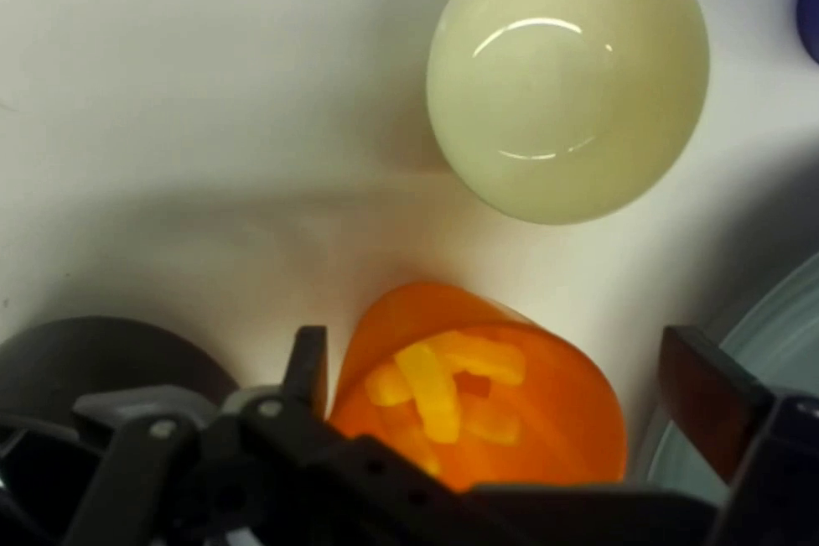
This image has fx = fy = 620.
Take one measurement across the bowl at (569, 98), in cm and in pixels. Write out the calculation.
Real size: about 7.8 cm
Opposite edges: (426, 94), (706, 94)
Size in the image = 706 - 426 = 280 px
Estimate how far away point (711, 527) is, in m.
0.079
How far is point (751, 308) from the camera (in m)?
0.211
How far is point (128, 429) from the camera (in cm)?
10.7
